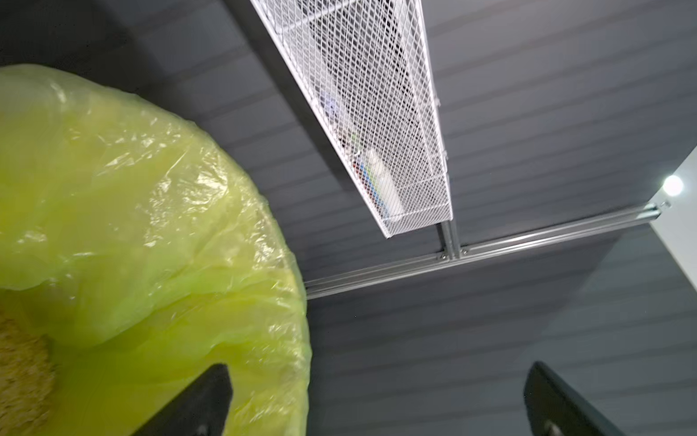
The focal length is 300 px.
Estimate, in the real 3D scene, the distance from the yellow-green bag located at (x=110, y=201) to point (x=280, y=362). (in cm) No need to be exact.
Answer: 17 cm
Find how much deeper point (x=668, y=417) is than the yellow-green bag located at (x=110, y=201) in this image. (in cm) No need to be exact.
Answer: 30 cm
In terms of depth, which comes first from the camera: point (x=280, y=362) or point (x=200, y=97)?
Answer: point (x=280, y=362)
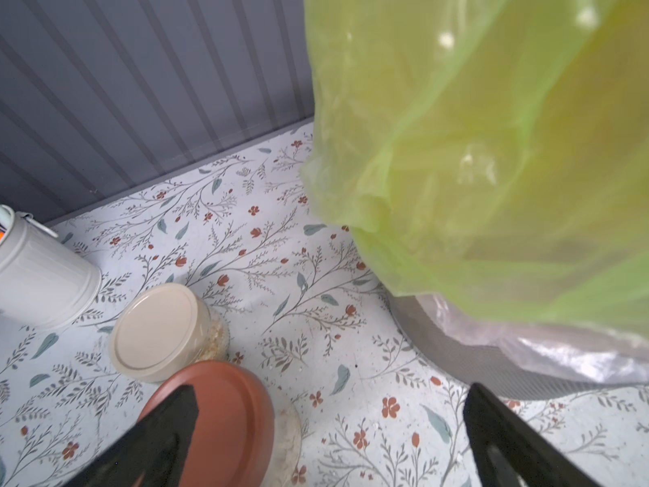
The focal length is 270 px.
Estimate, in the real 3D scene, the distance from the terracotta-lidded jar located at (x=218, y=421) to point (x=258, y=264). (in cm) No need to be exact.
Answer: 21 cm
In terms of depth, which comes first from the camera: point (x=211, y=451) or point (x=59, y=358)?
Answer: point (x=211, y=451)
